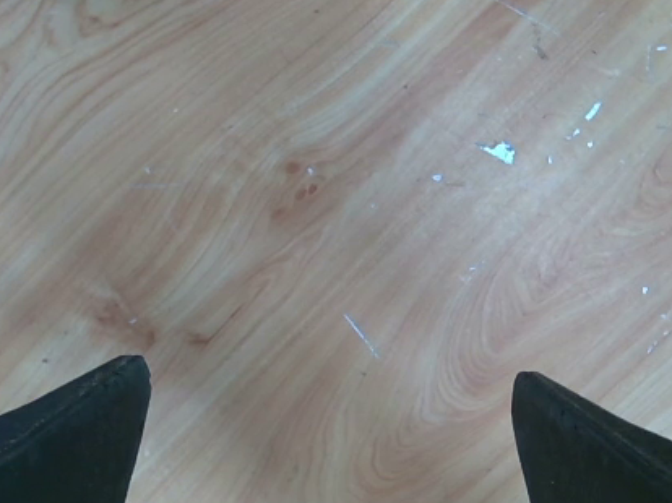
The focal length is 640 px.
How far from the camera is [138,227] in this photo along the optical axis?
0.250 m

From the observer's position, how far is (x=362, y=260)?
10.20 inches

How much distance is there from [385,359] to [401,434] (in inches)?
1.31

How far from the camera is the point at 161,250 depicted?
0.824ft

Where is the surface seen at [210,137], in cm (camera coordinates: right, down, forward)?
(-4.9, -4.4, 25.1)

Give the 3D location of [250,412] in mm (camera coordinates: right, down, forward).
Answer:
(-35, 67, 257)

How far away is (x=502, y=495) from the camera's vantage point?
0.269 m

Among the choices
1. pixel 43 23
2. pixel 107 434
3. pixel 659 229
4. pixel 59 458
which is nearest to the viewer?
pixel 59 458

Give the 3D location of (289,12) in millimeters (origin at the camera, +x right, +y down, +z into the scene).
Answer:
(-18, -92, 252)

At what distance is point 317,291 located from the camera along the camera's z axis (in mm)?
258

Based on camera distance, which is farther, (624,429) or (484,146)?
(484,146)

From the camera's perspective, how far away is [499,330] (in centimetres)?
26.6

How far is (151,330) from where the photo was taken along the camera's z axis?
252mm

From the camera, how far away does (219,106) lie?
25.1 centimetres

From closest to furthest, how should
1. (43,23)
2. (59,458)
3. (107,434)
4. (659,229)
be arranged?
(59,458)
(107,434)
(43,23)
(659,229)

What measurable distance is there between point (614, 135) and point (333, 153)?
0.117 metres

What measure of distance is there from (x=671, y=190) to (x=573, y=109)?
0.055 meters

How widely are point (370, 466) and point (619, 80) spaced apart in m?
0.191

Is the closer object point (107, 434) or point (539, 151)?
point (107, 434)

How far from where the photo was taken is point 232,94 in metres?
0.251

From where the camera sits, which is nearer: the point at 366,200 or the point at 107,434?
the point at 107,434

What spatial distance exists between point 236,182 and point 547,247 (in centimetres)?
13.1

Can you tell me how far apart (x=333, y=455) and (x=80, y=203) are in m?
0.144
